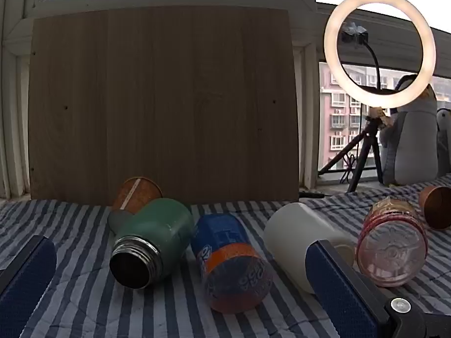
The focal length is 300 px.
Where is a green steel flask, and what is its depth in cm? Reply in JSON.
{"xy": [151, 243], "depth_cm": 29.4}
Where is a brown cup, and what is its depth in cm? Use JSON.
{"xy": [438, 203], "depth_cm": 35.0}
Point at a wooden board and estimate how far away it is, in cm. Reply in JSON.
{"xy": [178, 96], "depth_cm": 56.4}
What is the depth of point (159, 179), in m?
0.574
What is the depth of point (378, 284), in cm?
24.0
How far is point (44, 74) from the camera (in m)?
0.569
